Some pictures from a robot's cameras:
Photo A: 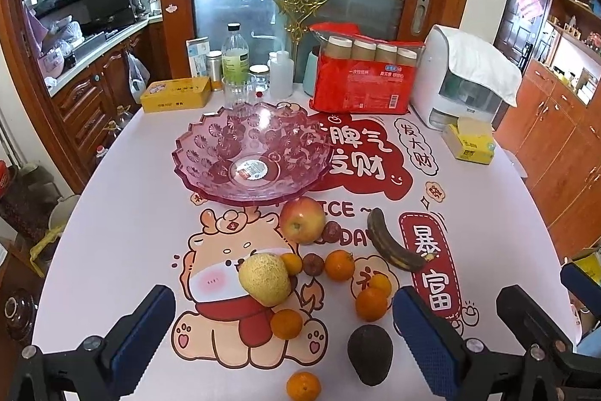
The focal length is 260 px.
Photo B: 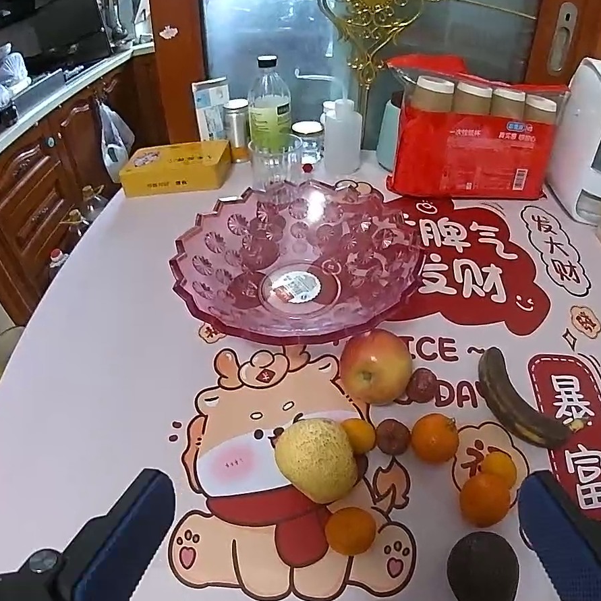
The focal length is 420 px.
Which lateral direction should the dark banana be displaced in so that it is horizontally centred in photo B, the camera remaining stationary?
left

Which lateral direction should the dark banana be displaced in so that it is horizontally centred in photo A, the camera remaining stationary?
left

